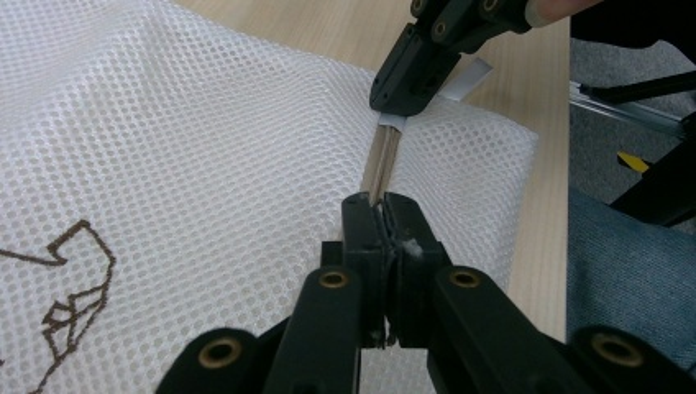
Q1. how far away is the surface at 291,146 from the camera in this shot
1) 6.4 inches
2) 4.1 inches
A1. 1)

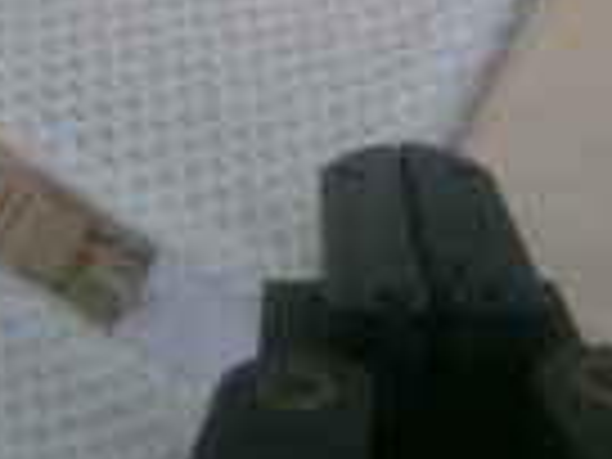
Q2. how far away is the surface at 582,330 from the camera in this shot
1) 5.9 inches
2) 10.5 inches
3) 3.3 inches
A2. 1)

